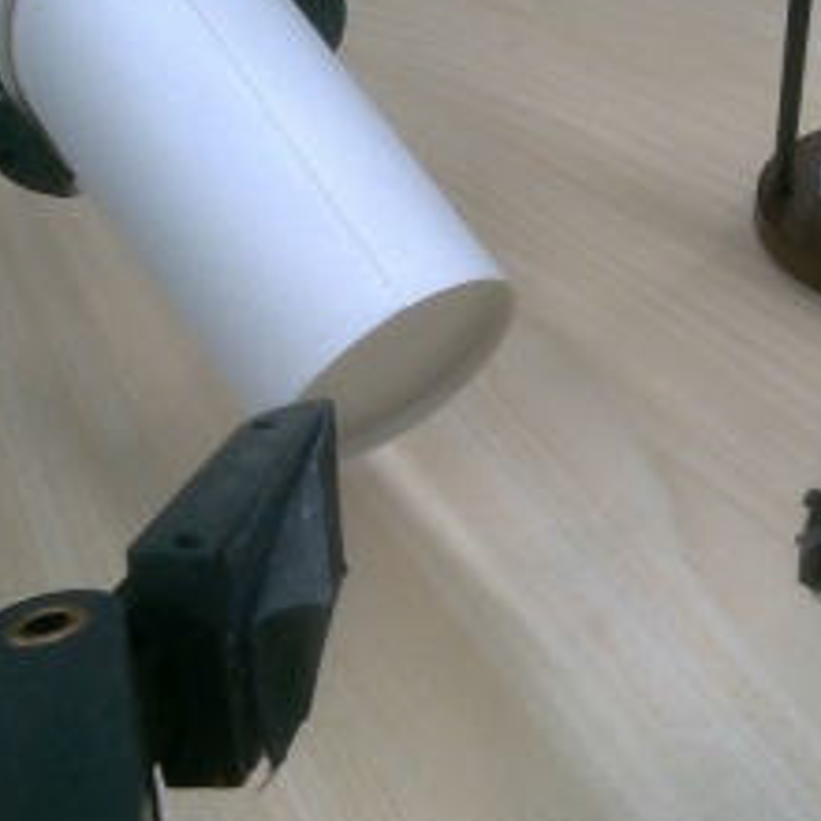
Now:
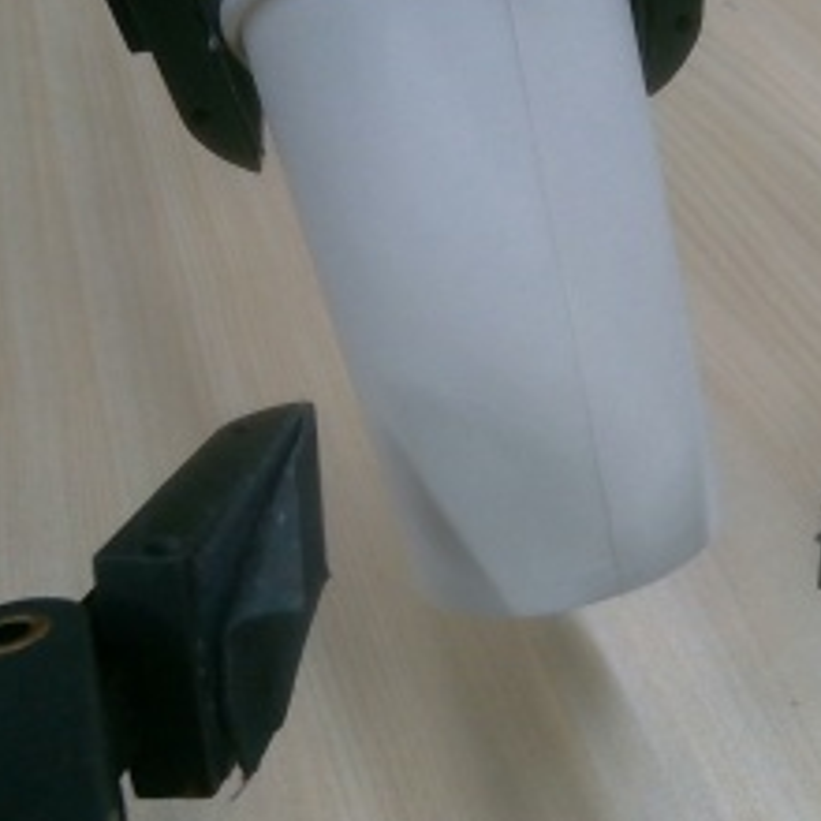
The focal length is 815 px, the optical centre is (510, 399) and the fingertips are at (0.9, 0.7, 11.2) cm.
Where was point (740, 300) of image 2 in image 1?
[542, 252]
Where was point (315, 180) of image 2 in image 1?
[96, 162]
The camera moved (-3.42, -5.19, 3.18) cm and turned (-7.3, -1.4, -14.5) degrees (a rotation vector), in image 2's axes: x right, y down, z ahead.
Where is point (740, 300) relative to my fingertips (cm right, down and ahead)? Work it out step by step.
Same point in image 1: (542, 252)
Lens distortion: small
With the camera's turn undone = (542, 252) rotated by (7.3, 1.4, 14.5) degrees = (613, 158)
Parallax in y = 158 - 300 = -142 px
Pixels from centre = 158 - 399 = -241 px
Depth = (focal length * move down - pixels from centre * move ahead) / parallax = (815 * (-5.19) - (-241) * 3.18) / (-142) = (-4229.85 - (-766.38)) / (-142) = -3463.47 / (-142) = 24.4 cm
Right of the camera = (x - centre x) * depth / focal length = (740 - 510) * 24.4 / 815 = 6.9 cm
Down from the camera = (y - centre y) * depth / focal length = (300 - 399) * 24.4 / 815 = -3.0 cm
From the fingertips = (right, down, depth) - fingertips = (6.9, -3.0, 24.4) - (0.9, 0.7, 11.2) = (6.0, -3.7, 13.2) cm
If I closed now, would that point be between the fingertips? no
